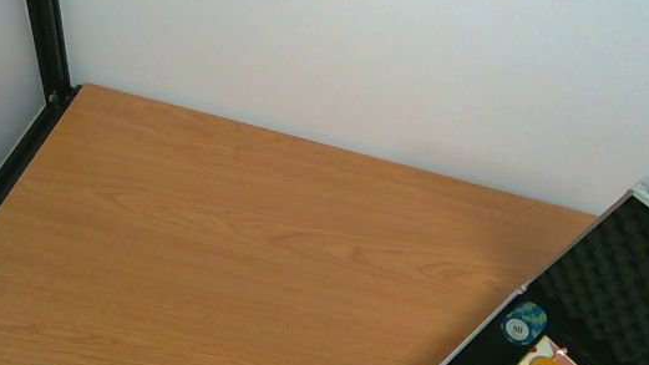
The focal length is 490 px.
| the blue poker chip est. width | 2.2 in |
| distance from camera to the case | 20.5 in |
